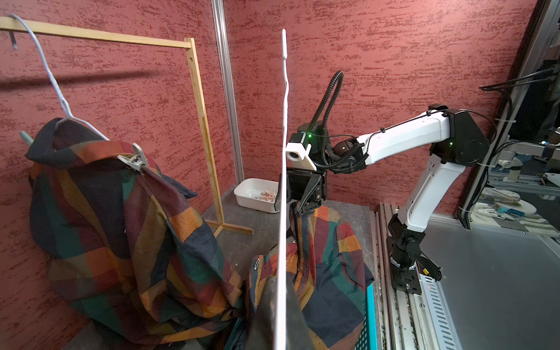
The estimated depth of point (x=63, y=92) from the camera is 41.6 centimeters.
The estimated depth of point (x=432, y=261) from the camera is 62.4 centimeters.
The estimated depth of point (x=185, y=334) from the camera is 40.6 centimeters.
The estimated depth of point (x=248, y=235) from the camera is 75.5 centimeters.
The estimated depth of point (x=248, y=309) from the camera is 35.4 centimeters.
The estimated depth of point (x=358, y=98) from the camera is 76.7 centimeters.
